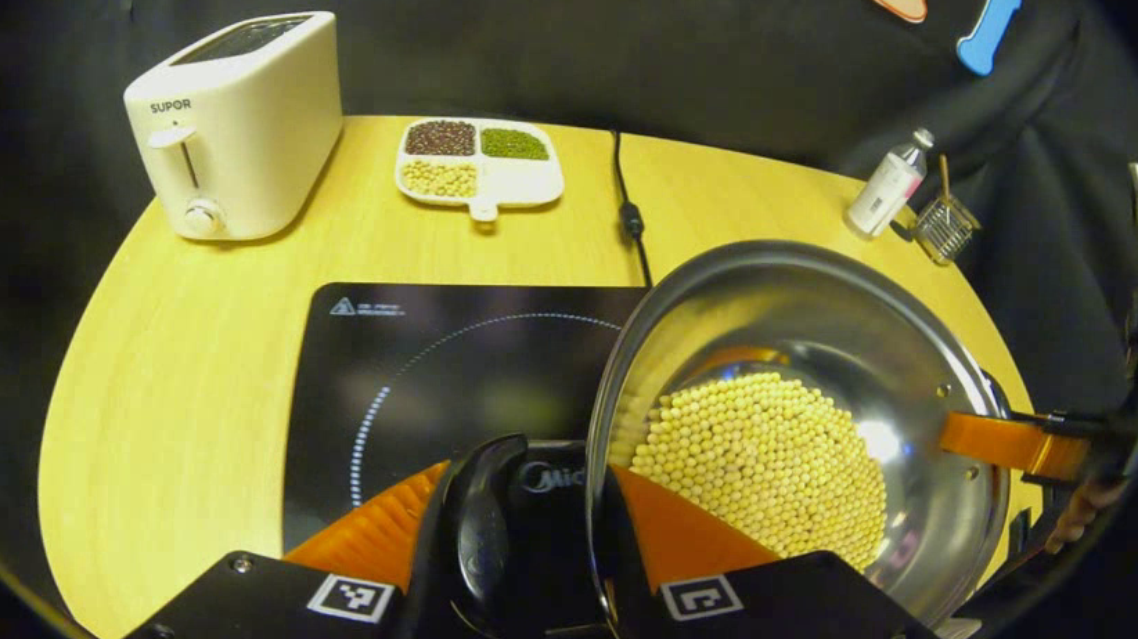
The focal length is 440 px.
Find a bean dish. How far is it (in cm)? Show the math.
Position in the image: (478, 161)
Endpoints: (396, 171), (561, 171)
Size in pixels = 561 - 396 = 165 px
True size: about 15.7 cm
Depth = focal length * true size / size in pixels = 440 * 15.7 / 165 = 41.9 cm
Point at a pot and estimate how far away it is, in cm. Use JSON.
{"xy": [793, 400], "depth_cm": 21.5}
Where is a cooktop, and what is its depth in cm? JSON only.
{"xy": [446, 374], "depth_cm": 21.4}
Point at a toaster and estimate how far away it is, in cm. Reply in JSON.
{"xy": [240, 123], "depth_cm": 22.0}
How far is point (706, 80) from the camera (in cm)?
46.7
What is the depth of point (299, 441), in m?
0.17
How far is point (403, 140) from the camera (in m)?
0.41
